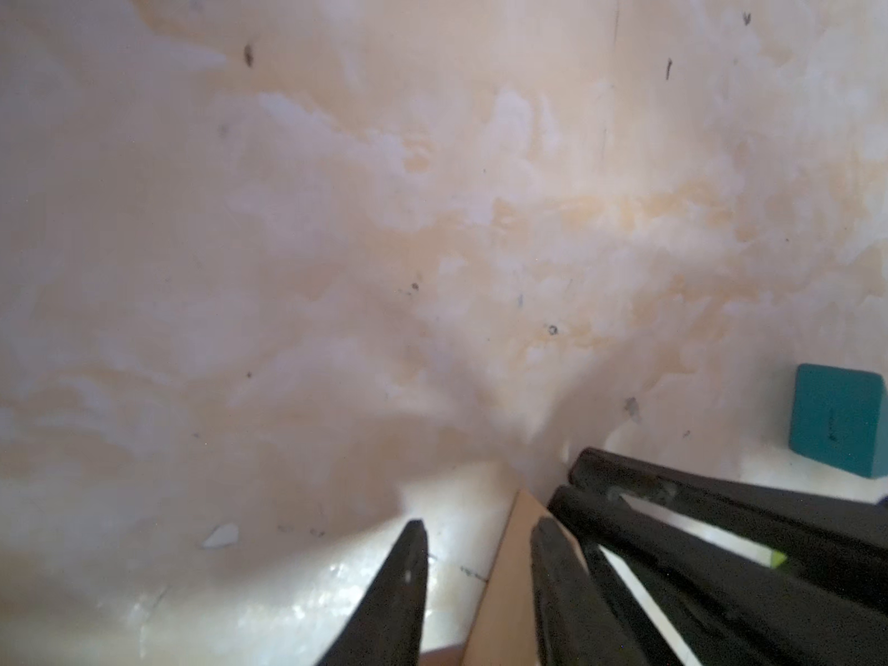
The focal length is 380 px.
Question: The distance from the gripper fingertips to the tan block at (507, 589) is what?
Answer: The straight-line distance between the gripper tips and the tan block at (507, 589) is 26 millimeters.

